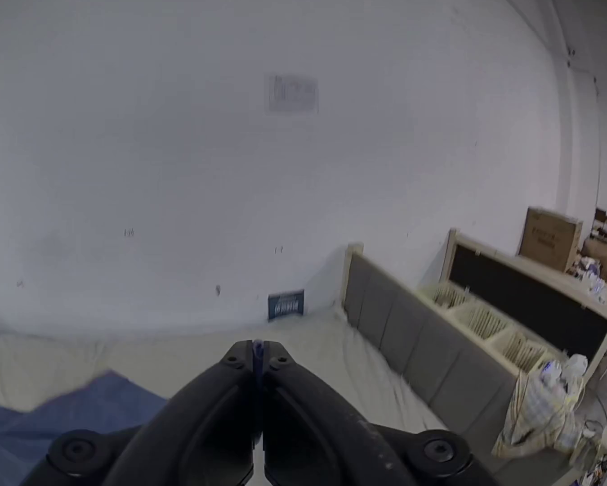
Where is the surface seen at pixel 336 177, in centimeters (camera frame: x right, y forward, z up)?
(15.0, 108.6, 28.4)

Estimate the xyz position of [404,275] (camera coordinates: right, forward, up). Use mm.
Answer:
(602, 1449, -191)

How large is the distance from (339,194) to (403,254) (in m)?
0.56

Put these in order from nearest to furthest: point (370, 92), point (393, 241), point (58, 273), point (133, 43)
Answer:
point (133, 43) → point (58, 273) → point (370, 92) → point (393, 241)

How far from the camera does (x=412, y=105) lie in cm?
112.5

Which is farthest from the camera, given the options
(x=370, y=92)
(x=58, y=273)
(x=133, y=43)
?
(x=370, y=92)

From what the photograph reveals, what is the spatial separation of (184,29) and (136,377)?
1.30 meters

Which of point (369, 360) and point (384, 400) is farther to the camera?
point (369, 360)

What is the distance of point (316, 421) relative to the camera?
59 millimetres

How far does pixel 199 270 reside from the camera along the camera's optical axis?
3.211 feet

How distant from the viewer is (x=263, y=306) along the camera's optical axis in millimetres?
1147

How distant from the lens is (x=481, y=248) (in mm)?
1320

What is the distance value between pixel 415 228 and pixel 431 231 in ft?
0.50

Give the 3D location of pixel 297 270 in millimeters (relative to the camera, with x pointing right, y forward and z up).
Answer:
(-24, 1156, -123)

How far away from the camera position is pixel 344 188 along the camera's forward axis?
3.670 feet

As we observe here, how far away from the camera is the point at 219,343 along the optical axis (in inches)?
37.89

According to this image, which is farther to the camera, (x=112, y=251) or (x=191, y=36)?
(x=112, y=251)

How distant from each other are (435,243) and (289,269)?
0.96 meters

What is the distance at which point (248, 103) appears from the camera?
33.51 inches

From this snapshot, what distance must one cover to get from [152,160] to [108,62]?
0.45 metres

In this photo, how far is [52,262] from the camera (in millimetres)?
706

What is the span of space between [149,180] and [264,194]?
1.473 ft

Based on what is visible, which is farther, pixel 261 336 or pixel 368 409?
pixel 261 336
